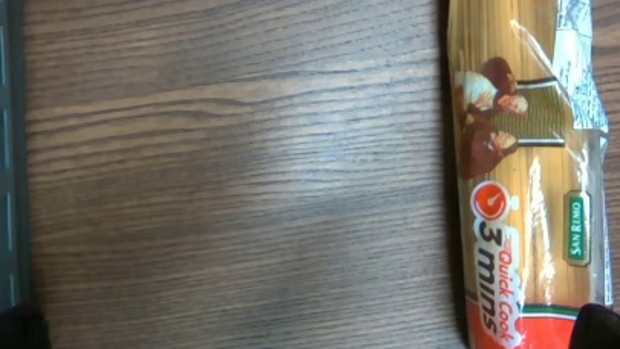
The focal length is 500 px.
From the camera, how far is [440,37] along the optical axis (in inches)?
10.68

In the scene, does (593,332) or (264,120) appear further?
(264,120)

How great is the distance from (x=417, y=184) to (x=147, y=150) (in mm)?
146

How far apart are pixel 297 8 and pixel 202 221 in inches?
4.92

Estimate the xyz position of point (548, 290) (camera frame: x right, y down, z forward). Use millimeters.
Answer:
(107, 52, 226)

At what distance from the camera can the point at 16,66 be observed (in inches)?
9.52

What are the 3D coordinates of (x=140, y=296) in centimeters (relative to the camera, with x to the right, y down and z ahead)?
(-9.1, 6.5, 26.6)

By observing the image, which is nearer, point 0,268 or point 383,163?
point 0,268

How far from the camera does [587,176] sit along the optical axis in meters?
0.220

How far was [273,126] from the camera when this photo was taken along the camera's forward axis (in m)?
0.267

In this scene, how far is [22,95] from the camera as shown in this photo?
0.824ft

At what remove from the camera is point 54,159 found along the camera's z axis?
25.9 cm

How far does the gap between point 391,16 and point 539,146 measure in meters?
0.104

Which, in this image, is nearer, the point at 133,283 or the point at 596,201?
the point at 596,201

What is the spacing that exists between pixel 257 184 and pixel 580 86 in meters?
0.161

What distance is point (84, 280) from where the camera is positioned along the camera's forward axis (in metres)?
0.263

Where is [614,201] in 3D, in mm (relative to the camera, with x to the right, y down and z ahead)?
(172, 15, 283)

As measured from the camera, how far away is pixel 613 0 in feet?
0.911

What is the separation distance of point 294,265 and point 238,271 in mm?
31

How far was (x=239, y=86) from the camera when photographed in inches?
10.40

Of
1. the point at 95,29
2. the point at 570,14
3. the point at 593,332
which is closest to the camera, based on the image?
the point at 593,332

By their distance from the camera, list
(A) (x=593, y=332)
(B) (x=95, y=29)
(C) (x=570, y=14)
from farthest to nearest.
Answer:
(B) (x=95, y=29) > (C) (x=570, y=14) > (A) (x=593, y=332)
